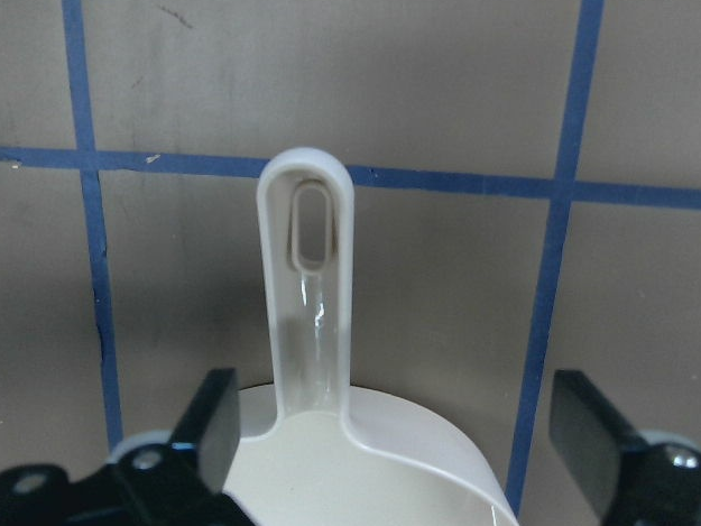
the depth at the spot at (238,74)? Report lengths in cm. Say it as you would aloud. twenty-five centimetres
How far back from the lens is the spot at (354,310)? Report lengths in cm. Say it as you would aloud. twenty-seven centimetres
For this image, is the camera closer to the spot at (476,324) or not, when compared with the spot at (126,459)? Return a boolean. false
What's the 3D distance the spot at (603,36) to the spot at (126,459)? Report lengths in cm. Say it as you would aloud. twenty-four centimetres
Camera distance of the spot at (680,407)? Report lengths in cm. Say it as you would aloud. twenty-five centimetres
